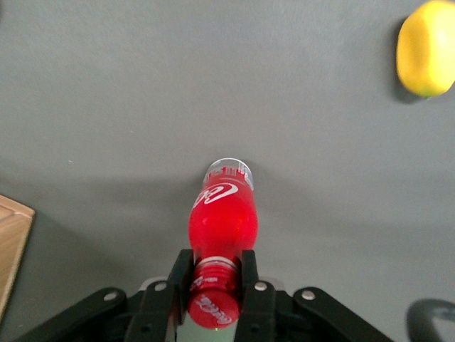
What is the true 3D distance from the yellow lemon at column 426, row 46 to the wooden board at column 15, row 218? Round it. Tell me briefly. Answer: About 47 cm apart.
